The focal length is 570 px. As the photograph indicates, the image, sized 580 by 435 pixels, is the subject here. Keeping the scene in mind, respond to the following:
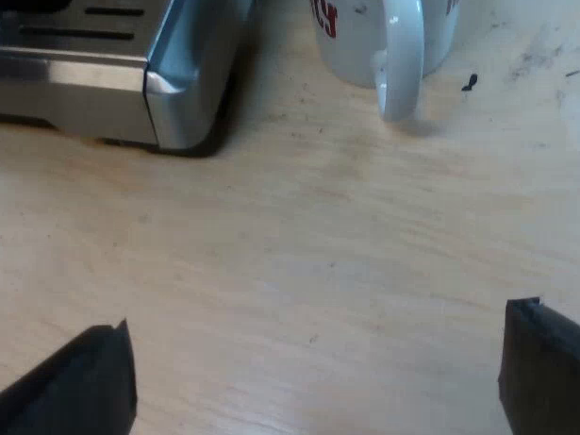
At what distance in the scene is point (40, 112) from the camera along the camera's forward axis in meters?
0.326

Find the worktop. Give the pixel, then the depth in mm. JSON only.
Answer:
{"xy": [303, 236], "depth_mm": 300}

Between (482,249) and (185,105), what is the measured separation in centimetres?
16.6

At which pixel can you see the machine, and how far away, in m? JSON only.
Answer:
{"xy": [181, 84], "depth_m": 0.291}

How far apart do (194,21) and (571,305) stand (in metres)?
0.234

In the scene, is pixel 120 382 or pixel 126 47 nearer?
pixel 120 382

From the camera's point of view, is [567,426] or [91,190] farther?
[91,190]

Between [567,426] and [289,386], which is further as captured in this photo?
[289,386]

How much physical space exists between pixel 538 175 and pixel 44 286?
26.4 centimetres

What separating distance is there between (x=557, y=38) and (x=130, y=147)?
25.5 cm

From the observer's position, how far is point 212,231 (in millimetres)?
309

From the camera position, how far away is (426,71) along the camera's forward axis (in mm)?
331

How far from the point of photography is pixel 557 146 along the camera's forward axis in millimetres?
303

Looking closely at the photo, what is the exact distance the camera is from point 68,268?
31.1cm

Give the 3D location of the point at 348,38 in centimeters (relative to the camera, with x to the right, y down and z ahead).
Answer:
(3.1, -9.4, 30.3)

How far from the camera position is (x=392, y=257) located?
288 mm

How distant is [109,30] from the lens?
0.305m

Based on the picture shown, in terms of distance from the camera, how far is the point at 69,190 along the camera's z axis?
1.094ft

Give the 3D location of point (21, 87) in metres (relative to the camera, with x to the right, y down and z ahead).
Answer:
(-0.142, -0.069, 0.311)
